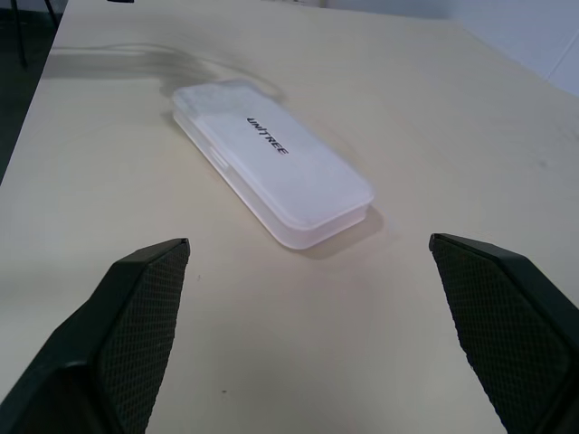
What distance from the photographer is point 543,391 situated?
60mm

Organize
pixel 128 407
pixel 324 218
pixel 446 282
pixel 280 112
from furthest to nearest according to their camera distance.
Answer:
1. pixel 280 112
2. pixel 324 218
3. pixel 446 282
4. pixel 128 407

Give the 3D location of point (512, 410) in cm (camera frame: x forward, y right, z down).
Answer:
(6.7, 4.4, 3.7)

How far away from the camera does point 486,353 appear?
7.6cm

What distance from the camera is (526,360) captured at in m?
0.064

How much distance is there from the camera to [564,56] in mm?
579

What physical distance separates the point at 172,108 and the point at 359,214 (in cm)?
20.5

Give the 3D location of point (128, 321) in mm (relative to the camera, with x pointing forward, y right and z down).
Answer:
(63, -28, 19)

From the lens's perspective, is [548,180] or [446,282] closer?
[446,282]

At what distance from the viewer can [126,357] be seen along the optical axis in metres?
0.062

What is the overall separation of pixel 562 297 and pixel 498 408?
0.086ft

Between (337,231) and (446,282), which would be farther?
(337,231)

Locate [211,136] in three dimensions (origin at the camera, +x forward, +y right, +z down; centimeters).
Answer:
(27.1, -5.6, -6.1)

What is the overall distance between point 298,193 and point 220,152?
6.7 cm

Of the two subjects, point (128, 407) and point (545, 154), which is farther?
point (545, 154)

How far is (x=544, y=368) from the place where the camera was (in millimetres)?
60

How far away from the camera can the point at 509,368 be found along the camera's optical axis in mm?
68

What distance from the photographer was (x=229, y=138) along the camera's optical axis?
0.891 feet

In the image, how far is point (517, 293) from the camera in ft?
0.217

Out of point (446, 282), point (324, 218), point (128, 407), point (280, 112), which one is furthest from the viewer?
point (280, 112)

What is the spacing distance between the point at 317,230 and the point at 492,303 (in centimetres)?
15.3

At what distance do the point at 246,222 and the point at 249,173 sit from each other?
34 millimetres

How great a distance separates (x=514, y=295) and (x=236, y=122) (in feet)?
0.836
